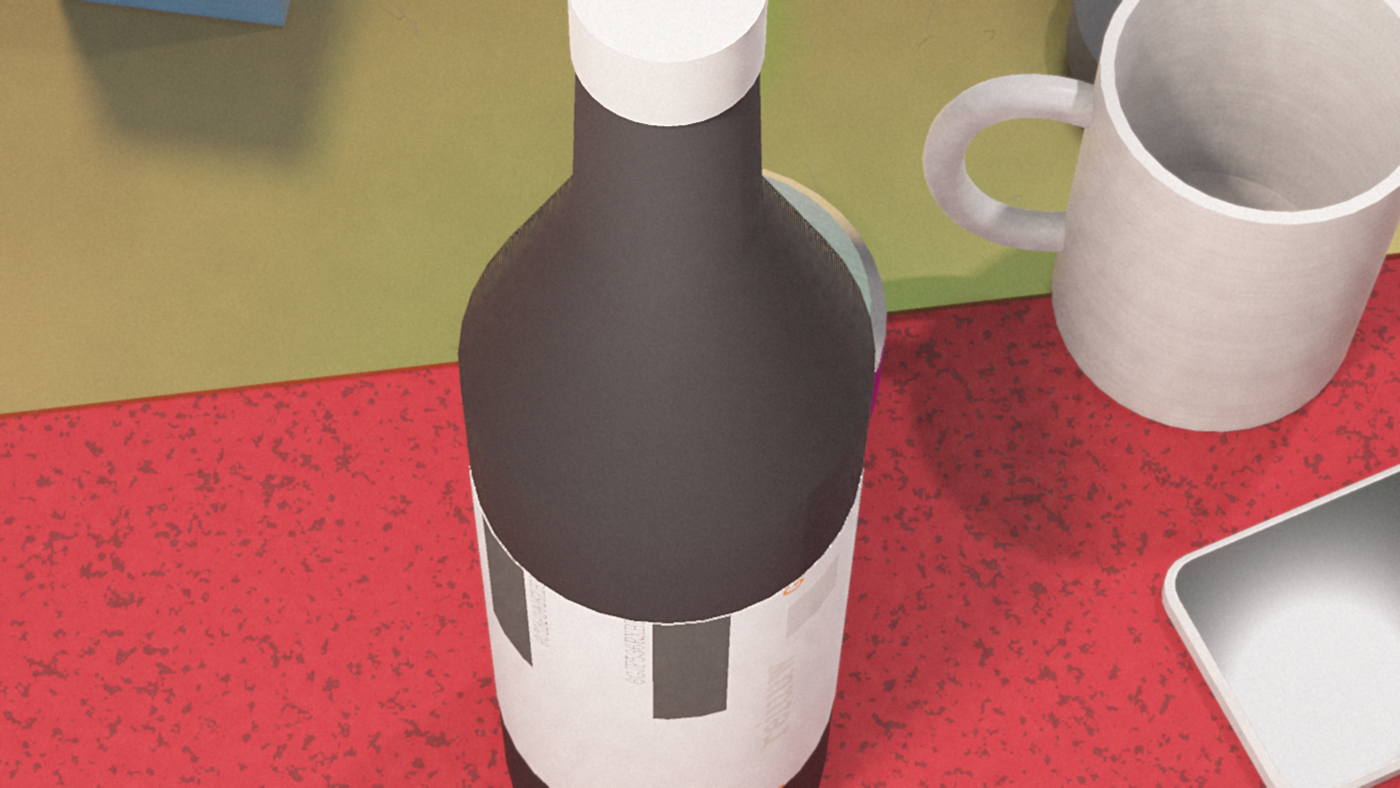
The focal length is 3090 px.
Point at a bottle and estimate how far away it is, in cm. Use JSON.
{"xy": [666, 429], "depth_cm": 52.8}
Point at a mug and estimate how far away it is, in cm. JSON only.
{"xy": [1180, 257], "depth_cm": 69.8}
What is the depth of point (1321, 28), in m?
0.728
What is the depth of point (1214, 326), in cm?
71.7
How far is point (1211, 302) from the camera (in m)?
0.709
